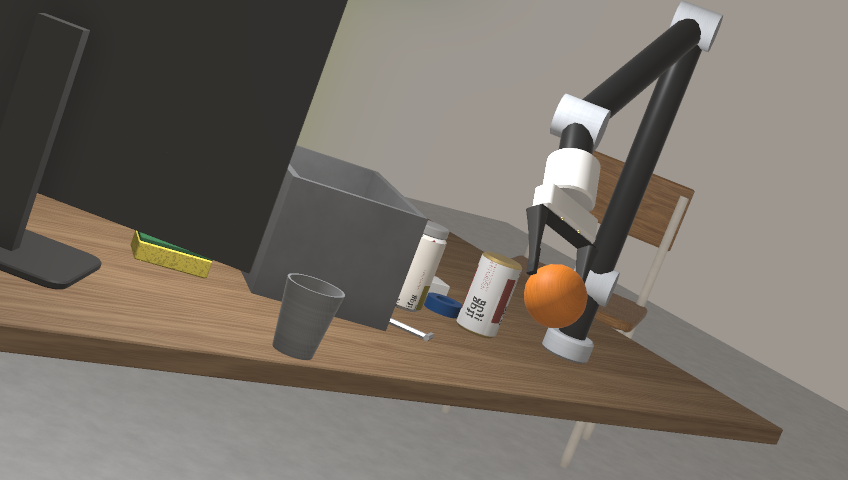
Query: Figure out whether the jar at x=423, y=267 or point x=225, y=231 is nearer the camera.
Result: point x=225, y=231
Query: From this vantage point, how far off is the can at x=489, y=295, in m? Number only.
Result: 2.01
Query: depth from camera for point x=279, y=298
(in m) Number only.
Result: 1.79
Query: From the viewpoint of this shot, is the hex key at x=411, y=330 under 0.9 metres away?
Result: no
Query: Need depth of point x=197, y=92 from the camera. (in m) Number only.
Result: 1.51
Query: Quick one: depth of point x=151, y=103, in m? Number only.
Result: 1.51
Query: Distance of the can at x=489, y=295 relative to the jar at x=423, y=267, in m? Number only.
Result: 0.11
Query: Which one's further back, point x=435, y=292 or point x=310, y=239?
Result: point x=435, y=292
